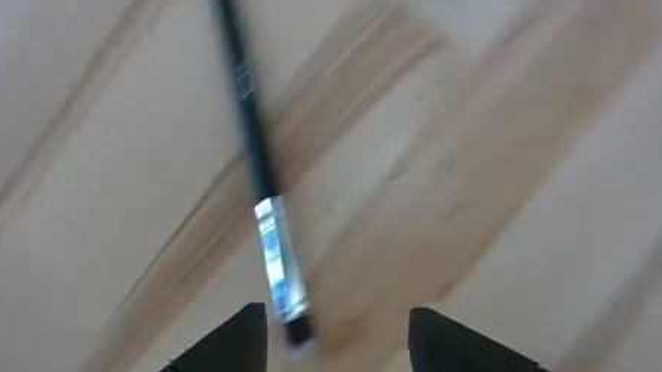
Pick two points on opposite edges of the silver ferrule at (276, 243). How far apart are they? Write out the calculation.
Actual span ≈ 4.2 cm
Edges: (266, 198), (294, 318)
Span in pixels = √((294 - 266)² + (318 - 198)²) = 123 px
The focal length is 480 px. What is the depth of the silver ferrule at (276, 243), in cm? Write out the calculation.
Distance from the camera = focal length × actual span / span in pixels = 480 × 4.2 / 123 = 16.4 cm
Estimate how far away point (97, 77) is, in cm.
15.8
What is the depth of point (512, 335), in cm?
16.6
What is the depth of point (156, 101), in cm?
15.9
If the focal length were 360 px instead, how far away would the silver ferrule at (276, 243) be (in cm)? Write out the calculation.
Distance from the camera = focal length × actual span / span in pixels = 360 × 4.2 / 123 = 12.3 cm
